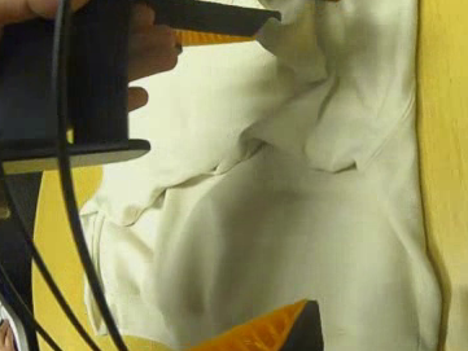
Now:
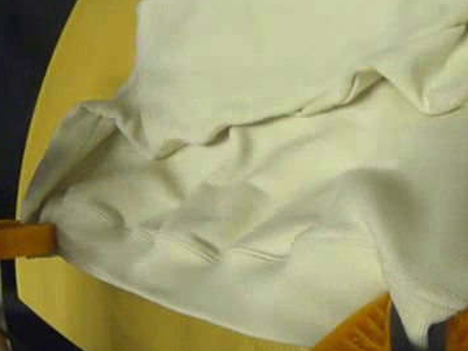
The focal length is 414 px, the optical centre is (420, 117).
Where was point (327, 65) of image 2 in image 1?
[234, 128]
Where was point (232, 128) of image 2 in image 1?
[167, 190]
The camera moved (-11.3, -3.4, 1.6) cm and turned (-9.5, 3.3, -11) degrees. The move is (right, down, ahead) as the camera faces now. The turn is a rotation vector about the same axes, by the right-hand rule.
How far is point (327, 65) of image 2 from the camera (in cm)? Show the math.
Match in image 1: (234, 128)
Lens distortion: too large to triangulate
Depth by eye ~ 33.1 cm
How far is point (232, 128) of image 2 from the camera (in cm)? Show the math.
Match in image 1: (167, 190)
Lens distortion: too large to triangulate
Depth by eye ~ 32.0 cm
